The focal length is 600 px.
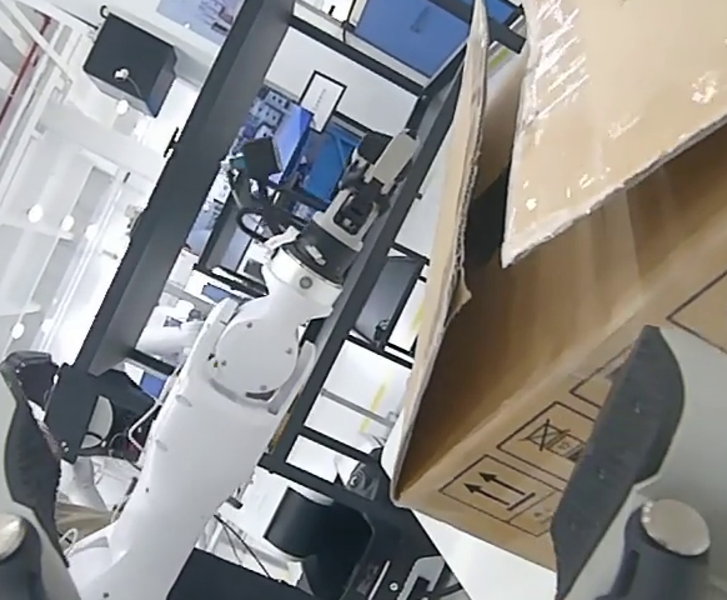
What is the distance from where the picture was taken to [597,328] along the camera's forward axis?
0.175 meters

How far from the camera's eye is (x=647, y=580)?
0.232 feet

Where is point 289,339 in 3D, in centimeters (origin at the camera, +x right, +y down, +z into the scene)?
(-7.4, 4.9, 56.8)

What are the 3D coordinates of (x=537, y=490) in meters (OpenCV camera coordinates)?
(0.064, 0.075, 0.225)

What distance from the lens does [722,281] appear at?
155mm

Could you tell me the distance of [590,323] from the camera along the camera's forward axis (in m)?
0.179

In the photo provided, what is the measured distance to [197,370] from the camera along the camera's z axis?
22.68 inches

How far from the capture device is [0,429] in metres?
0.097

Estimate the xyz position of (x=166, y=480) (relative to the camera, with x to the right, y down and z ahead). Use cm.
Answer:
(-19.3, 18.4, 57.4)

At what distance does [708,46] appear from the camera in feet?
0.516

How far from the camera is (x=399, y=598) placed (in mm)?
1399

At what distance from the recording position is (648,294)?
16.2cm
